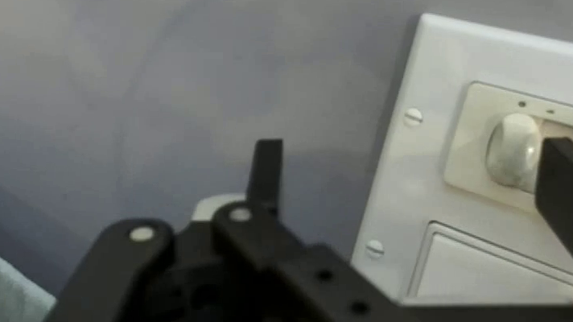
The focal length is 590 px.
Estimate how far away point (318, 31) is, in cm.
22.3
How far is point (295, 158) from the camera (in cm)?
22.6
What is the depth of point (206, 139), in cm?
24.7
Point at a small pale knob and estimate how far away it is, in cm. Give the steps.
Location: (513, 148)
Edge pixels: (507, 185), (520, 113)
Apparent size = √((520 - 507)² + (185 - 113)²) = 73 px
Real size ≈ 2.2 cm
Distance = focal length · real size / apparent size = 590 · 2.2 / 73 = 17.8 cm
